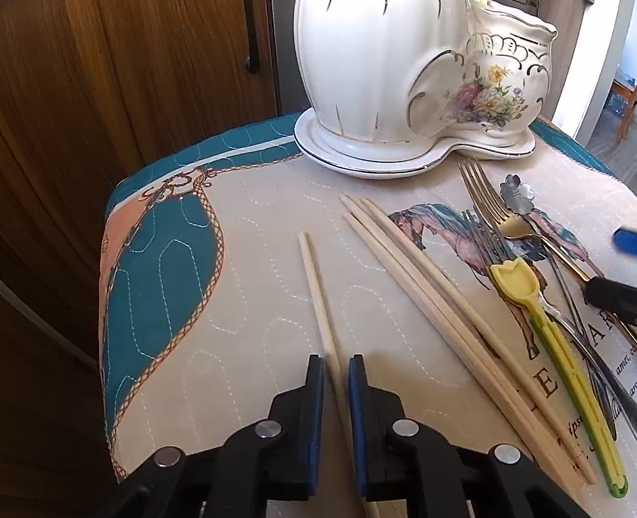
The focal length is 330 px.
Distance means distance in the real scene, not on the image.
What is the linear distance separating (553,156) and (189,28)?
38.8cm

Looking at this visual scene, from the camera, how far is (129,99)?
0.288 meters

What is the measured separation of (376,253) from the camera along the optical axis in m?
0.162

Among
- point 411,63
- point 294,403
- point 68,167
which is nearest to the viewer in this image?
point 294,403

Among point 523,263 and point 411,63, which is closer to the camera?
point 411,63

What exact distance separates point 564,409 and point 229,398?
15.0cm

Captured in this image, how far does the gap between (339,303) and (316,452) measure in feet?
0.267

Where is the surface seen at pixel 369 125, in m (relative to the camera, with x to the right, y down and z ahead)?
(0.026, -0.071, 0.159)

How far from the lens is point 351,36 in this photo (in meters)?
0.119

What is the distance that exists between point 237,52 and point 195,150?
192mm

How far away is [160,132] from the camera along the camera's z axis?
1.117ft

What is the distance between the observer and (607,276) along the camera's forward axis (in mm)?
147

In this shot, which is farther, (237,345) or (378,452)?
(237,345)

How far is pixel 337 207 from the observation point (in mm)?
184

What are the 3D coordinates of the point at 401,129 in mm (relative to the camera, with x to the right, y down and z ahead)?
(43, -69, 159)

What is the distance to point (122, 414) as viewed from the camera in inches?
4.40

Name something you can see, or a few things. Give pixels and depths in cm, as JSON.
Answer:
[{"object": "single wooden chopstick", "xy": [315, 290], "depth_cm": 15.0}, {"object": "yellow plastic utensil", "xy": [548, 332], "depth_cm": 12.3}, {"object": "mat", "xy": [230, 364], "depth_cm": 12.8}, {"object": "white floral two-pot utensil holder", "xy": [389, 64], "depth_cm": 12.5}]

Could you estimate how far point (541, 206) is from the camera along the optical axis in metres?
0.186
